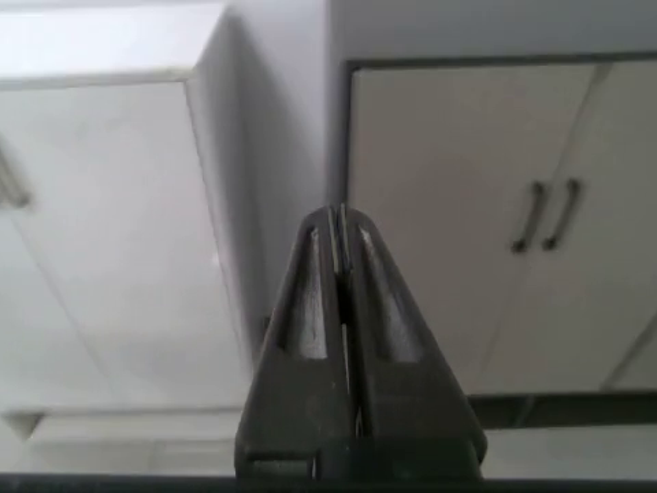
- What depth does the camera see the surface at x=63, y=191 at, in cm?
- 60.4 cm from the camera.
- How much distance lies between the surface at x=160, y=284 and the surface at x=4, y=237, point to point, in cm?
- 24.0 cm
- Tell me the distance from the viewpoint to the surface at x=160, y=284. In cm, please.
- Depth: 74.8 cm.
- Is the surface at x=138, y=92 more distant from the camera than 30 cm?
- yes
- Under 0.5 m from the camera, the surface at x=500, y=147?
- no
